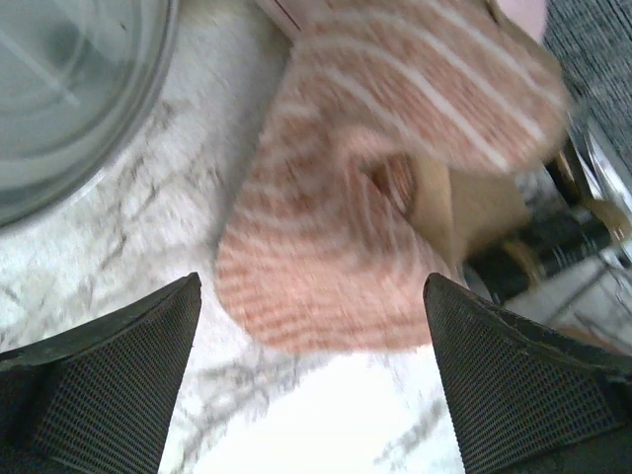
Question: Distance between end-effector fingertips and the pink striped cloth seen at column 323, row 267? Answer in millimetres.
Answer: Looks like 20 mm.

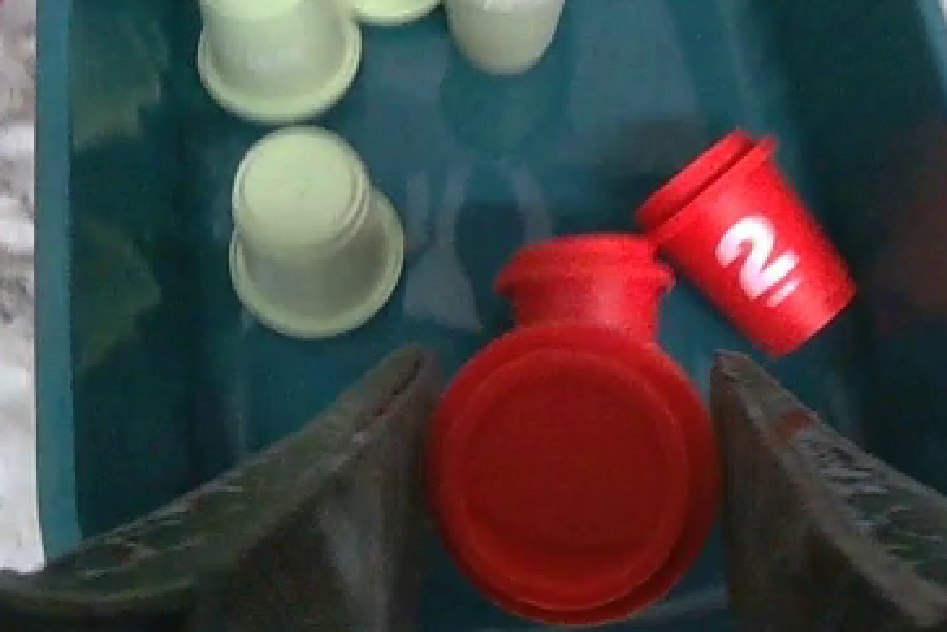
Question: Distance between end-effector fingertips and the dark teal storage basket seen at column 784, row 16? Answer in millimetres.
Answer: Looks like 133 mm.

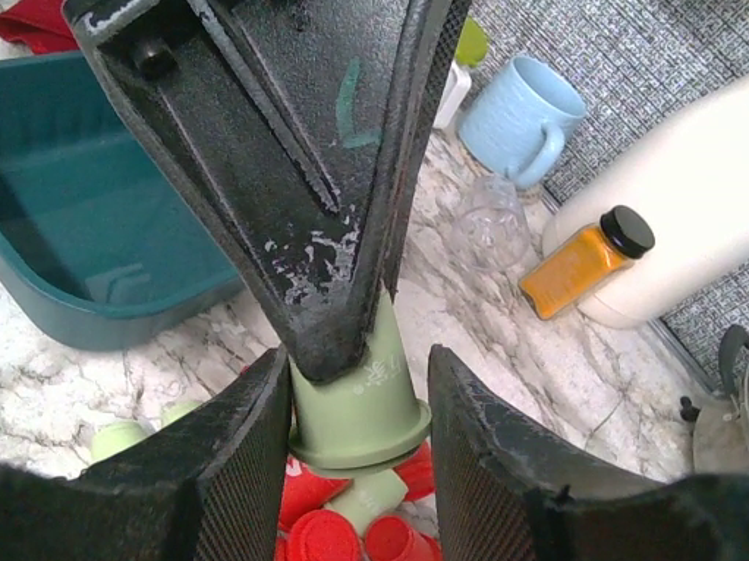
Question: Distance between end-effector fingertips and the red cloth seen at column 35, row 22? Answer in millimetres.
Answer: Looks like 389 mm.

